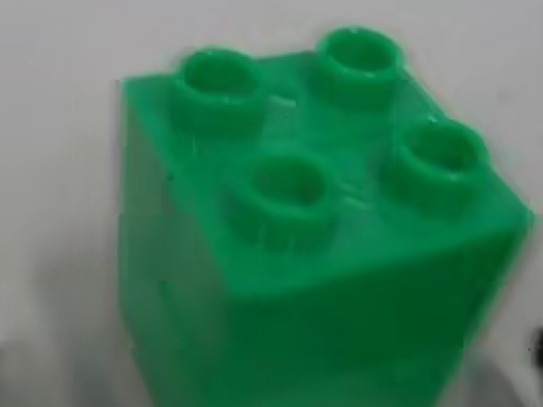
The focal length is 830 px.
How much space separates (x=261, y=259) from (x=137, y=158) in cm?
2.1

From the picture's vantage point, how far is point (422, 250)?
0.08m

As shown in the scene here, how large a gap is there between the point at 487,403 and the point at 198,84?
0.06 metres

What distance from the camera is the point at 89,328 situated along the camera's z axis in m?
0.11

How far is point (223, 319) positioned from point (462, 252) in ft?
0.08

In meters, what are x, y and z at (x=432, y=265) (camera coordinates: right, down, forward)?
(0.015, 0.006, 0.081)

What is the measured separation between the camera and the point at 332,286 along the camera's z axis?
0.248 ft

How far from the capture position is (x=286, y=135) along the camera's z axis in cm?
8.5

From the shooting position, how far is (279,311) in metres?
0.07

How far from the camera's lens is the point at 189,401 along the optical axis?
0.269ft

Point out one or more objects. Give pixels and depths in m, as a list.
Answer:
- green cube (311, 263): 0.074 m

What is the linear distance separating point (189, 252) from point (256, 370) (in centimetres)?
1.3

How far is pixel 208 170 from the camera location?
79 mm

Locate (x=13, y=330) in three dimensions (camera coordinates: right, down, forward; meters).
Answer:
(-0.033, 0.016, 0.104)

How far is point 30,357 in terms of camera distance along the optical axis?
0.332 ft
